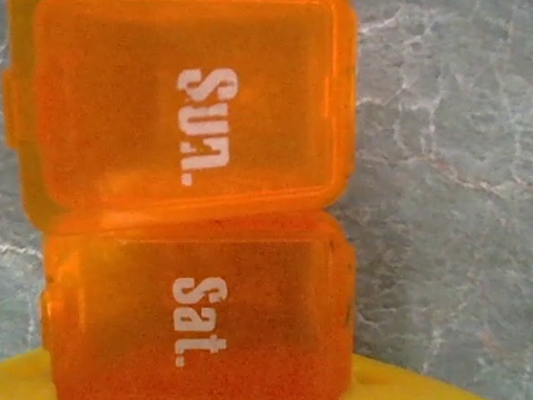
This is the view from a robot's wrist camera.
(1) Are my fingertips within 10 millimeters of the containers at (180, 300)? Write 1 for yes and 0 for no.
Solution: 0
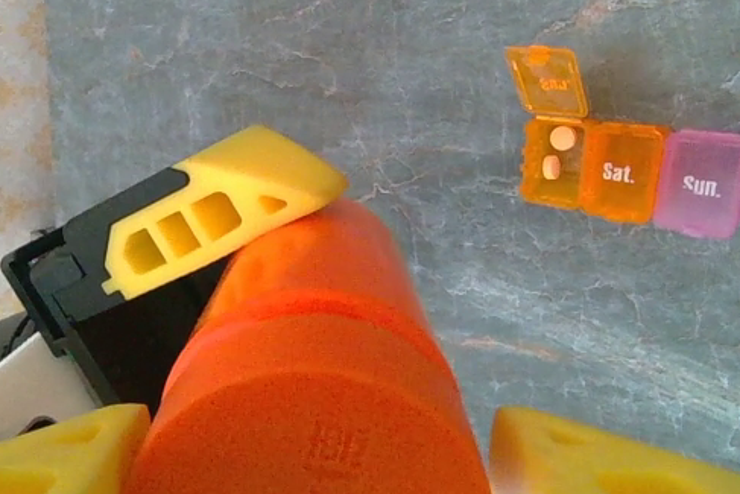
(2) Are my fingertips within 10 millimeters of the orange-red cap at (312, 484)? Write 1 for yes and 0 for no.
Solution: 0
